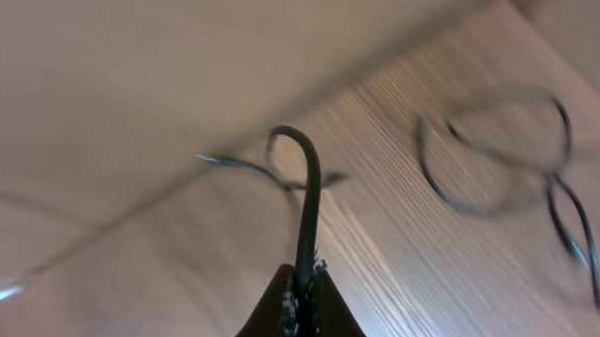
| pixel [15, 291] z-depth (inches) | 13.3 |
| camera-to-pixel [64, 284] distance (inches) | 13.4 |
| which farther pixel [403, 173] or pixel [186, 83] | pixel [403, 173] |
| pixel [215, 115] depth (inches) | 12.8 |
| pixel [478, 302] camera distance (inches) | 13.8 |
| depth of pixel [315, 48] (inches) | 13.2 |
